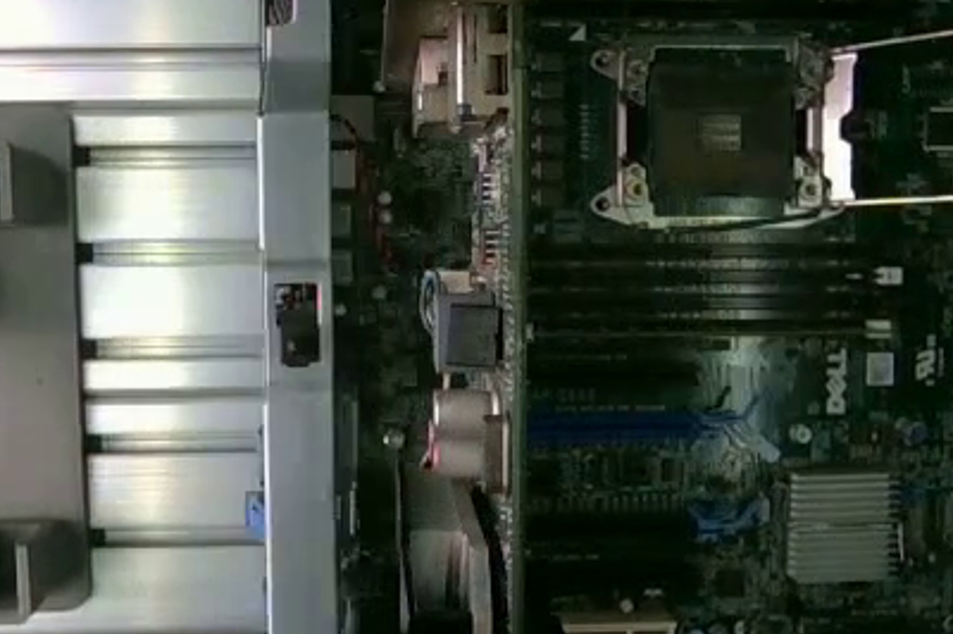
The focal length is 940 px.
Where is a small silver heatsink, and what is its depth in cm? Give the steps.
Position in the image: (839, 523)
Edge pixels: (842, 470), (842, 582)
Size in the image = 582 - 470 = 112 px
Real size ≈ 4.6 cm
Depth = focal length * real size / size in the image = 940 * 4.6 / 112 = 38.6 cm
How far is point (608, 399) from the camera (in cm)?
37.5
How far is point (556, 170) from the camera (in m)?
0.367
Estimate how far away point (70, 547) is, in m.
0.389
